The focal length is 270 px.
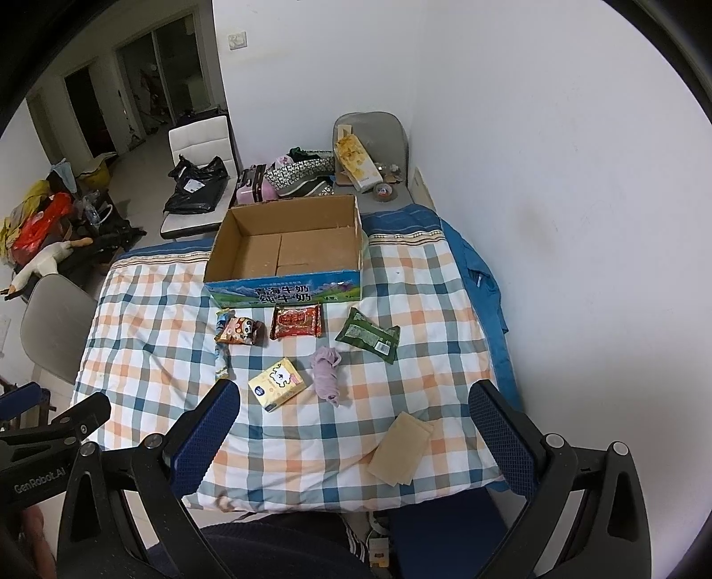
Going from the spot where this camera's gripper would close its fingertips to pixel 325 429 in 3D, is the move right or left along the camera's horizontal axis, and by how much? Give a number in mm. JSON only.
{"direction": "left", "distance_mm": 56}

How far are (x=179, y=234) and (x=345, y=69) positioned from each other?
1.191 metres

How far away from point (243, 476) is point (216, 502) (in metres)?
0.088

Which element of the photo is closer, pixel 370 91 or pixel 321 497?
pixel 321 497

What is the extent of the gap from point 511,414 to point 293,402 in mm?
478

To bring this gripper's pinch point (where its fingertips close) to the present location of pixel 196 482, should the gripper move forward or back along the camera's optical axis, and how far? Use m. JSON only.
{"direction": "back", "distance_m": 0.062}

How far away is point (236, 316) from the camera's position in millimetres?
586

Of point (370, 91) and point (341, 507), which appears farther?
point (370, 91)

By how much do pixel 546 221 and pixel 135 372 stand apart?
951 millimetres

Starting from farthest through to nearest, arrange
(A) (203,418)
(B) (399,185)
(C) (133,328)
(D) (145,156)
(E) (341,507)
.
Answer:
(D) (145,156) > (B) (399,185) > (C) (133,328) > (E) (341,507) > (A) (203,418)

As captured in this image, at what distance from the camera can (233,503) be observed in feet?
1.249

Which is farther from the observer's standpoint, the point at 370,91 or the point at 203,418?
the point at 370,91

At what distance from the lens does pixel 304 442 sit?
0.461 metres

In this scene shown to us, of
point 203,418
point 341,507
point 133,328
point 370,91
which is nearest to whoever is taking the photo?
point 203,418

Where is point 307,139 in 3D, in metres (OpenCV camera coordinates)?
(-0.261, -0.887, 1.307)

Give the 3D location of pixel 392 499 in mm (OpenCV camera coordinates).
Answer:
(69, 363, 408)

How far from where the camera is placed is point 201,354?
1.744 feet

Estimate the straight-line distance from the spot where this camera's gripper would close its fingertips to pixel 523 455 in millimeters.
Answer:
84

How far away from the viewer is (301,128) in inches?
49.10

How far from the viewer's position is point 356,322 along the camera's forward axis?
0.571 m

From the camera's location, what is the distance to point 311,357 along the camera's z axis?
21.31 inches

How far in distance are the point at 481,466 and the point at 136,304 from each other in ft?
3.069

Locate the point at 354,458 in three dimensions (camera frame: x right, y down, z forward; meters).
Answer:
(-0.001, 0.289, 0.450)

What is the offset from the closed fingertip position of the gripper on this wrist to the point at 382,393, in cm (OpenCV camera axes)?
(5.3, 14.4, 39.3)

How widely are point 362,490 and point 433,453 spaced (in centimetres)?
15.2

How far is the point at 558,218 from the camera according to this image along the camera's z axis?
15.26 inches

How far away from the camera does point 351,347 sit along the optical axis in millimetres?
566
